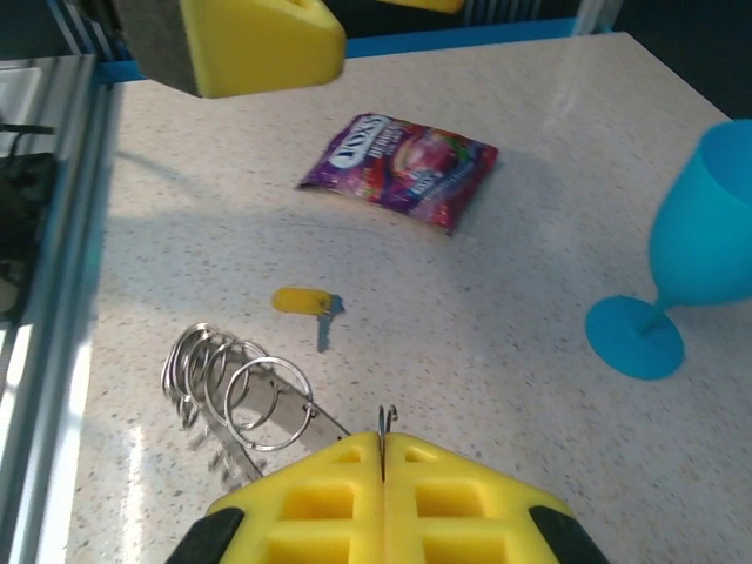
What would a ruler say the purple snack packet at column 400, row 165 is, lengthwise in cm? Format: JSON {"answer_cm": 15.5}
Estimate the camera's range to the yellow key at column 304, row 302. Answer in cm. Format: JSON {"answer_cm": 36.8}
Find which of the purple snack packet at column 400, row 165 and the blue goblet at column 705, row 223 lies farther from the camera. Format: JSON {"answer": "purple snack packet"}
